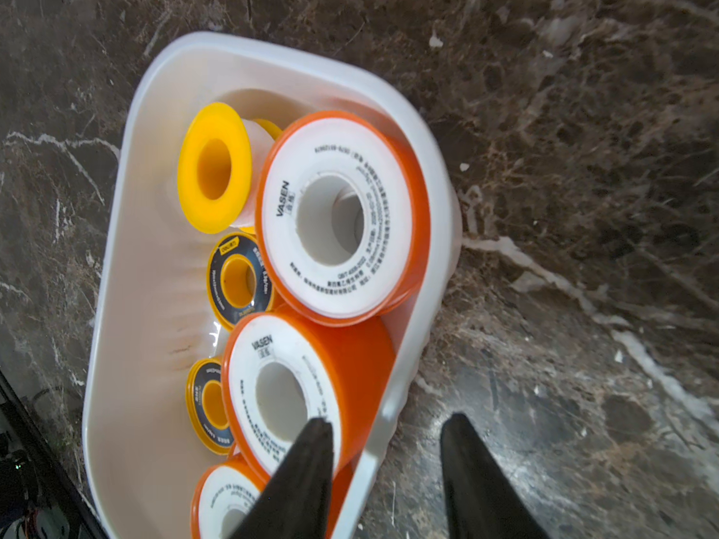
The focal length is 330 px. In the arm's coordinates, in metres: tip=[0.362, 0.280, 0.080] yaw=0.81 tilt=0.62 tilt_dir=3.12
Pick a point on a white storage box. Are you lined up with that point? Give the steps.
White storage box: at (148, 459)
Spot straight below the gripper: (391, 428)
Gap right in the picture ≈ -0.178 m
Gap up in the picture ≈ -0.074 m
Picture right, in the arm's axes = (cos(yaw), sin(yaw)) = (cos(0.81), sin(0.81)) = (0.689, 0.724)
Picture up, in the arm's axes = (-sin(yaw), cos(yaw)) = (-0.724, 0.689)
Move = gap right * picture right + gap up * picture up = -0.178 * (0.689, 0.724) + (-0.074) * (-0.724, 0.689) = (-0.069, -0.180) m
Goal = tip + move = (0.362, 0.280) + (-0.069, -0.180) = (0.293, 0.100) m
Distance to move = sqrt((-0.069)^2 + (-0.180)^2) = 0.193 m
Lined up (within 0.02 m)? 0.193 >= 0.02, so no
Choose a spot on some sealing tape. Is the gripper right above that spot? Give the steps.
Sealing tape: at (202, 387)
Spot straight below the gripper: (391, 428)
Gap right in the picture ≈ -0.156 m
Gap up in the picture ≈ -0.036 m (measured in the arm's xy plane; from this camera angle, the point appears above the landing spot)
Picture right, in the arm's axes = (cos(yaw), sin(yaw)) = (cos(0.81), sin(0.81)) = (0.689, 0.724)
Picture up, in the arm's axes = (-sin(yaw), cos(yaw)) = (-0.724, 0.689)
Move = gap right * picture right + gap up * picture up = -0.156 * (0.689, 0.724) + (-0.036) * (-0.724, 0.689) = (-0.081, -0.138) m
Goal = tip + move = (0.362, 0.280) + (-0.081, -0.138) = (0.281, 0.142) m
Distance to move = sqrt((-0.081)^2 + (-0.138)^2) = 0.160 m
Lined up (within 0.02 m)? 0.160 >= 0.02, so no
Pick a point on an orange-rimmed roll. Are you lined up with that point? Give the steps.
Orange-rimmed roll: at (341, 199)
Spot straight below the gripper: (391, 428)
Gap right in the picture ≈ -0.032 m
Gap up in the picture ≈ 0.067 m
Picture right, in the arm's axes = (cos(yaw), sin(yaw)) = (cos(0.81), sin(0.81)) = (0.689, 0.724)
Picture up, in the arm's axes = (-sin(yaw), cos(yaw)) = (-0.724, 0.689)
Move = gap right * picture right + gap up * picture up = -0.032 * (0.689, 0.724) + 0.067 * (-0.724, 0.689) = (-0.071, 0.023) m
Goal = tip + move = (0.362, 0.280) + (-0.071, 0.023) = (0.291, 0.303) m
Distance to move = sqrt((-0.071)^2 + 0.023^2) = 0.075 m
Lined up (within 0.02 m)? 0.075 >= 0.02, so no
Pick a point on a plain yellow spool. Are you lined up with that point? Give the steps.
Plain yellow spool: at (215, 157)
Spot straight below the gripper: (391, 428)
Gap right in the picture ≈ -0.107 m
Gap up in the picture ≈ 0.090 m
Picture right, in the arm's axes = (cos(yaw), sin(yaw)) = (cos(0.81), sin(0.81)) = (0.689, 0.724)
Picture up, in the arm's axes = (-sin(yaw), cos(yaw)) = (-0.724, 0.689)
Move = gap right * picture right + gap up * picture up = -0.107 * (0.689, 0.724) + 0.090 * (-0.724, 0.689) = (-0.139, -0.015) m
Goal = tip + move = (0.362, 0.280) + (-0.139, -0.015) = (0.223, 0.265) m
Distance to move = sqrt((-0.139)^2 + (-0.015)^2) = 0.140 m
Lined up (within 0.02 m)? 0.140 >= 0.02, so no
